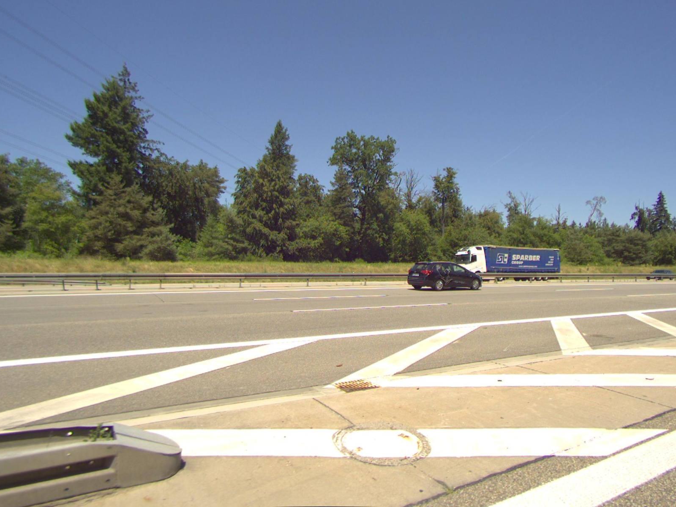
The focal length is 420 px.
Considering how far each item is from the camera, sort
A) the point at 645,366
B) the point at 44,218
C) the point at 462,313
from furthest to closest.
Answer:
the point at 44,218 → the point at 462,313 → the point at 645,366

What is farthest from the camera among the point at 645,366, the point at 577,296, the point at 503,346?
the point at 577,296

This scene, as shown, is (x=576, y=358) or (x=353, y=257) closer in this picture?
(x=576, y=358)

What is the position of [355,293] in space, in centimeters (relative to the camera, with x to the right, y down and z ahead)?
(72, 160, 1756)

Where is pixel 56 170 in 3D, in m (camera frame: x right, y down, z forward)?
(-46.76, -13.25, 67.98)

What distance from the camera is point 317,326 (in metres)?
8.97

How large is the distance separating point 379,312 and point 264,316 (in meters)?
3.23

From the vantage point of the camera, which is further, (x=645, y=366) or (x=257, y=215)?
(x=257, y=215)

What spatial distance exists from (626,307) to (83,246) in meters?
57.9

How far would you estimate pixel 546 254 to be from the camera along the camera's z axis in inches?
2143

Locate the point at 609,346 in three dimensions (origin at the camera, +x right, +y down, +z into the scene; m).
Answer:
(4.86, 1.60, 7.58)

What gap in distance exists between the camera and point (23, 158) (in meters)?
66.8

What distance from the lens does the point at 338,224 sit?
240 feet

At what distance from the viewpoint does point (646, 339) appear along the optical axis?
837 centimetres

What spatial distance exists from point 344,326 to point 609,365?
4.75m

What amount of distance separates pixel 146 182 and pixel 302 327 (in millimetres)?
68211

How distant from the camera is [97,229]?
53161 millimetres

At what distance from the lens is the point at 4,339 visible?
706 centimetres

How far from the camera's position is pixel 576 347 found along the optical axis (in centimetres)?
747

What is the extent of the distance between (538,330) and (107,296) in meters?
13.4

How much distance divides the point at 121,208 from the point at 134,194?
2484 mm

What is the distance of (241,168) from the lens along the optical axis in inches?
2794

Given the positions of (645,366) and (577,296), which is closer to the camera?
(645,366)
